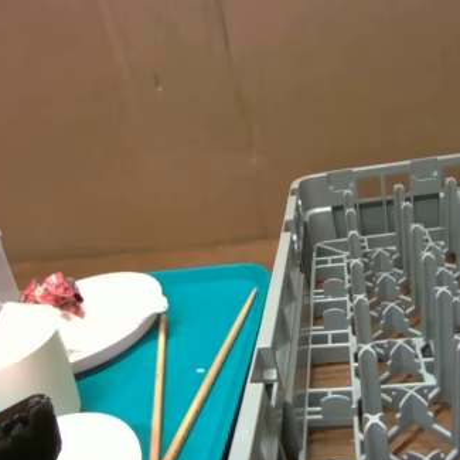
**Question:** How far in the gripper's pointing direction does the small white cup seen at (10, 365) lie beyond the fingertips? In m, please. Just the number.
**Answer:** 0.18

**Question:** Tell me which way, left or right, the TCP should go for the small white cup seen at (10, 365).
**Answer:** left

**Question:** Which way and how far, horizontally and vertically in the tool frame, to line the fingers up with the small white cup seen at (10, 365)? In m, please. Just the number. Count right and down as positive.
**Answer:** -0.18, 0.13

